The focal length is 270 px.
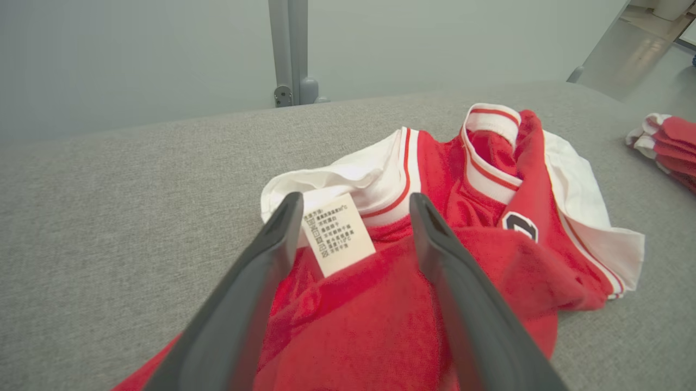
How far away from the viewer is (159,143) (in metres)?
0.208

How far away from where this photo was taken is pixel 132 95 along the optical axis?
0.467m

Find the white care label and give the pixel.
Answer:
(337, 234)

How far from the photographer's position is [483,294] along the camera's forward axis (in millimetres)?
64

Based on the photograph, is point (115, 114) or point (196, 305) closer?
point (196, 305)

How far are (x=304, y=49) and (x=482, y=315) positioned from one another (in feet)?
1.887

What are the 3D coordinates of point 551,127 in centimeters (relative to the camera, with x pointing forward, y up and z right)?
(30.7, 7.2, 24.3)

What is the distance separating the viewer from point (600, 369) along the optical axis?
0.133 m

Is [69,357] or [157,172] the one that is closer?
[69,357]

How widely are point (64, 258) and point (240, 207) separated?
95 millimetres

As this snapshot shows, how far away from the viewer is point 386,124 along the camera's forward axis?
265mm

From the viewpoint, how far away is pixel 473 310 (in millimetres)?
62

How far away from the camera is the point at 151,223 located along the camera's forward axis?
156 millimetres

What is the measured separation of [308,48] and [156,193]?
1.525 feet

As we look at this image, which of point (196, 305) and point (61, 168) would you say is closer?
point (196, 305)

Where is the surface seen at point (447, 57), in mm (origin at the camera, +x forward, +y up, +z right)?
(667, 333, 257)

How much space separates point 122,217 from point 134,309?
62 millimetres

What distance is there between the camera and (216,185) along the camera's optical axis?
0.599 ft
